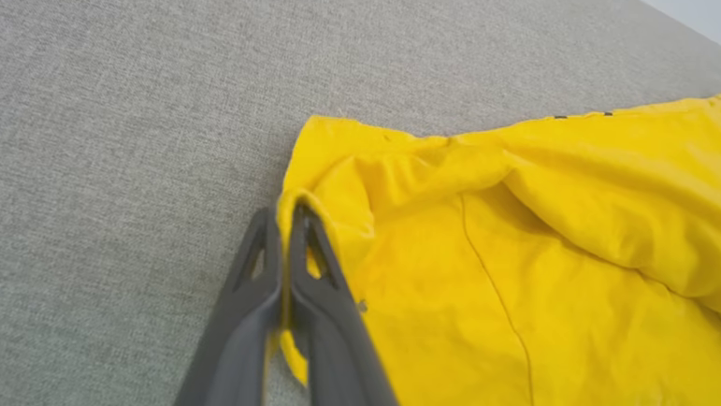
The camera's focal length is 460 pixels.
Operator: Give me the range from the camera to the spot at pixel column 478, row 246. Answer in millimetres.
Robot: 205 mm
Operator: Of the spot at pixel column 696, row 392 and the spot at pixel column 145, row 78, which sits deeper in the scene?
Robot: the spot at pixel column 696, row 392
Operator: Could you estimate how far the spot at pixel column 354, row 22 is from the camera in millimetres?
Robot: 233 mm
